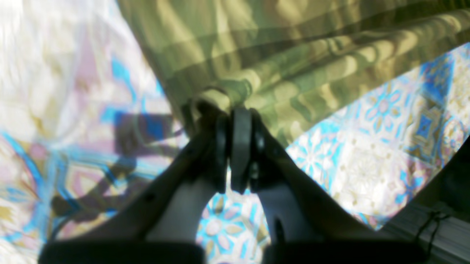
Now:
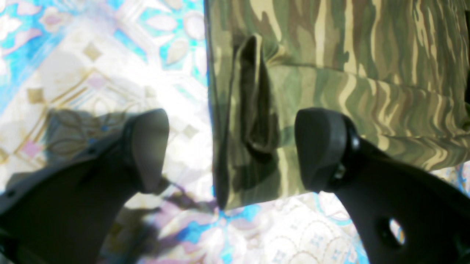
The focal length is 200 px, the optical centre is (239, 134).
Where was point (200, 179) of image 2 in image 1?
[97, 69]
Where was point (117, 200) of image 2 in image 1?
on the gripper
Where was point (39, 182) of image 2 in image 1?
on the gripper
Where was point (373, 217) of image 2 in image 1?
on the gripper
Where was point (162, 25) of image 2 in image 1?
out of view
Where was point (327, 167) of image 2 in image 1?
on the gripper
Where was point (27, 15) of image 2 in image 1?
out of view
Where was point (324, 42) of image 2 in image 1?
out of view
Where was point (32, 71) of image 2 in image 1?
out of view
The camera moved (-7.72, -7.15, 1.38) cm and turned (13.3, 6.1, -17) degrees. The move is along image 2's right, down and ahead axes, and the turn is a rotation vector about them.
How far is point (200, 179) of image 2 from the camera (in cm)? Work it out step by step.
Match in image 1: (97, 69)
Lens distortion: small
Without the rotation = (97, 69) rotated by (-13.3, -6.1, 17) degrees = (94, 73)
Disparity in x = 94 - 200 = -106 px
Pixels from centre = 94 - 239 = -145 px
Depth = (focal length * move right - pixels from centre * move ahead) / disparity = (200 * (-7.72) - (-145) * 1.38) / (-106) = (-1544 - (-200.1)) / (-106) = -1343.9 / (-106) = 12.7 cm
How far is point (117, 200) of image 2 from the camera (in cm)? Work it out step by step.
Match in image 1: it moves with the camera, so can't triangulate
Depth: about 7.7 cm
